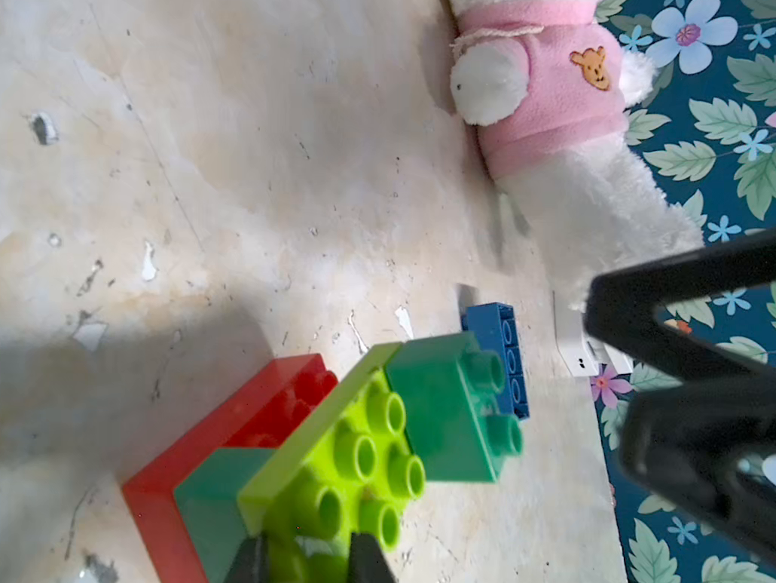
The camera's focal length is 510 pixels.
Which is horizontally closer to the image's left edge, the blue brick at (x=486, y=319) or the lime-green brick at (x=340, y=480)? Return JSON. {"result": "the lime-green brick"}
Suppose the image is a map with north at the top. Is the lime-green brick at (x=340, y=480) north of the blue brick at (x=486, y=319)? Return JSON. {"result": "no"}
Which side of the lime-green brick at (x=340, y=480), left or right in the camera view, faces away from the blue brick at (x=486, y=319)? Return JSON. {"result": "left"}
Pulled directly away from the camera, would the lime-green brick at (x=340, y=480) lead the way ahead of the blue brick at (x=486, y=319)? Return JSON. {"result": "no"}
If you ran a tape measure from the lens to each object, which of the blue brick at (x=486, y=319) or the lime-green brick at (x=340, y=480) would give the larger reading? Return JSON. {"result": "the blue brick"}
